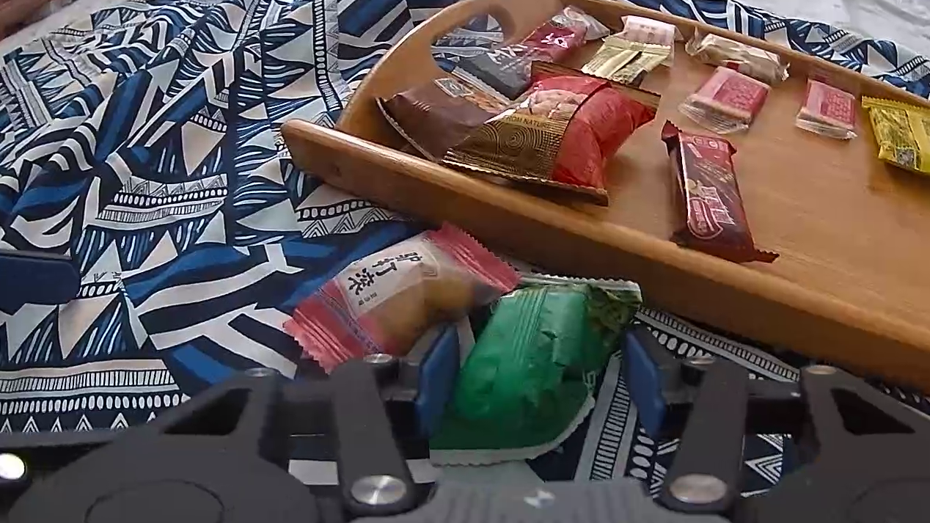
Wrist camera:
Input: Keeping the green packet located at 529,377 where it is, which way must the wooden tray located at 899,278 be moved to reach it, right or left?
Output: left
Input: In the image, should the green packet located at 529,377 move up or down to reach the yellow snack packet located at 915,139?
Output: up
Input: Horizontally speaking, does the yellow snack packet located at 915,139 need to move left or right to be in the middle of the image?
Output: left
